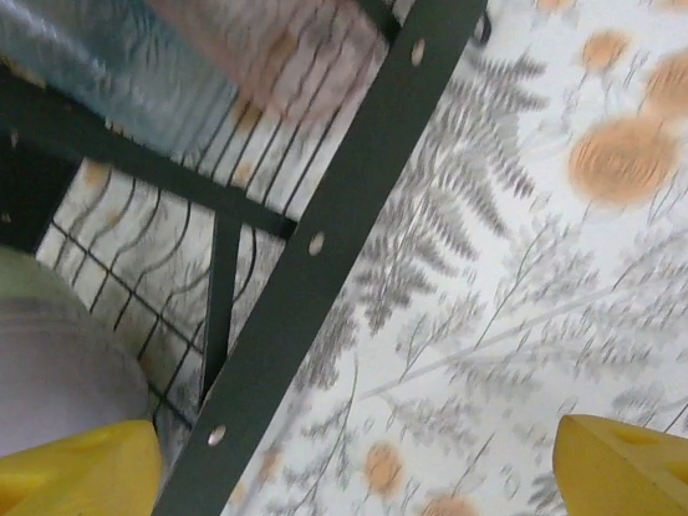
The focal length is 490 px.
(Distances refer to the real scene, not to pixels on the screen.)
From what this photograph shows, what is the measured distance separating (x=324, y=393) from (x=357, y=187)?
11.1 cm

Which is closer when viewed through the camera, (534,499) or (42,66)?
(534,499)

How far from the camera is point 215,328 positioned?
7.82 inches

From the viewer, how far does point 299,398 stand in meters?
0.26

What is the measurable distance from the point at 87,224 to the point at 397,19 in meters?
0.33

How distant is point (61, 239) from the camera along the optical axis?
0.44 metres

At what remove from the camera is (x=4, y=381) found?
0.21m

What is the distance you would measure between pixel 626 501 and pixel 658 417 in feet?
0.44

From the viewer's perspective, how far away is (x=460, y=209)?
0.24 meters

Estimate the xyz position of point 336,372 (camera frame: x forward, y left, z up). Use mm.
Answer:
(254, 4, -60)

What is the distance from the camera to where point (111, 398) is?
24.3 centimetres

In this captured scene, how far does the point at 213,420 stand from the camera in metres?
0.21

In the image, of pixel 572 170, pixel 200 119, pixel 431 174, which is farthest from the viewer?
pixel 200 119

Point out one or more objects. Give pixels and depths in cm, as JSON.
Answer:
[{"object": "bluish cup", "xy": [61, 31], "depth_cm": 25.0}, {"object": "pink cup", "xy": [273, 31], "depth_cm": 25.5}]

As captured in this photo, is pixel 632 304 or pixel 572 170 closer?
pixel 632 304

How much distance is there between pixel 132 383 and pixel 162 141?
0.16 meters

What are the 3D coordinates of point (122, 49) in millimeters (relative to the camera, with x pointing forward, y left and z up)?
(269, 123, 116)

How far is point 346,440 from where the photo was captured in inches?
9.51
